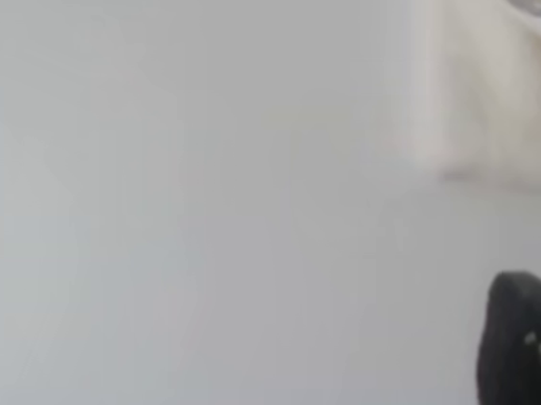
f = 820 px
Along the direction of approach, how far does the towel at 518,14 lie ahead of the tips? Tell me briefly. Estimated 0.269 meters.
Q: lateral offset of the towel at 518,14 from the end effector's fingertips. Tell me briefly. Around 0.153 meters to the right.
